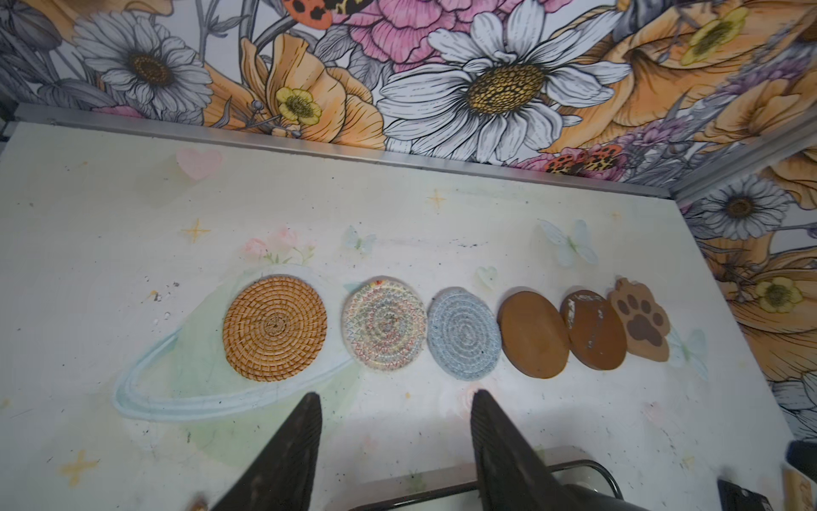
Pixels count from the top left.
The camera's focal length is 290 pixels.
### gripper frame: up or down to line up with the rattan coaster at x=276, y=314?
down

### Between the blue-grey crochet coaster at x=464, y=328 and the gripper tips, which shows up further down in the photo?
the gripper tips

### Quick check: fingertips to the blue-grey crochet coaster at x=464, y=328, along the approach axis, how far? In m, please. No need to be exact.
roughly 0.23 m

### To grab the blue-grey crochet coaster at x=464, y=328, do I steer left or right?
right

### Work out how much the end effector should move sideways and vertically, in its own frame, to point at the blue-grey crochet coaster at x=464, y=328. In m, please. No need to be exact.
right: 0.09 m and down: 0.17 m

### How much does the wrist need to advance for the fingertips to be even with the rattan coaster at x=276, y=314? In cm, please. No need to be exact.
roughly 20 cm

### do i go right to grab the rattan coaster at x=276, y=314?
no

